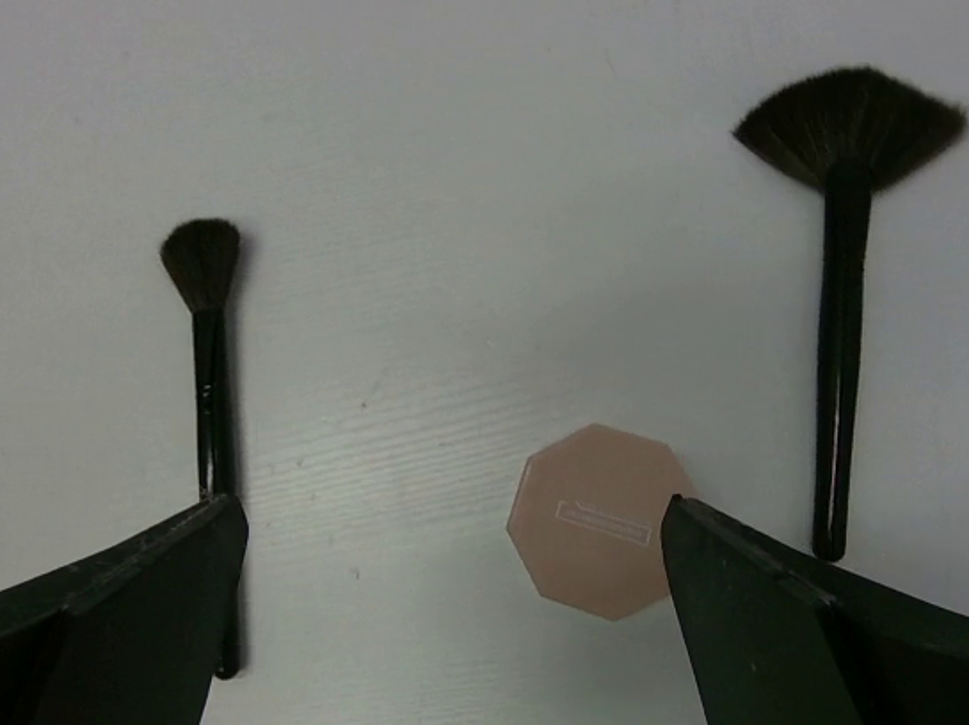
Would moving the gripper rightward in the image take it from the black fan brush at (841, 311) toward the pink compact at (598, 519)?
No.
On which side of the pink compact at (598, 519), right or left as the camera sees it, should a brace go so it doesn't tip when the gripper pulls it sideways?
Left.
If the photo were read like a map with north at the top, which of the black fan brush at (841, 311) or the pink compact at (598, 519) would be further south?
The pink compact.
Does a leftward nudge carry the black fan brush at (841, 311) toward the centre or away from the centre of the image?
Toward the centre.
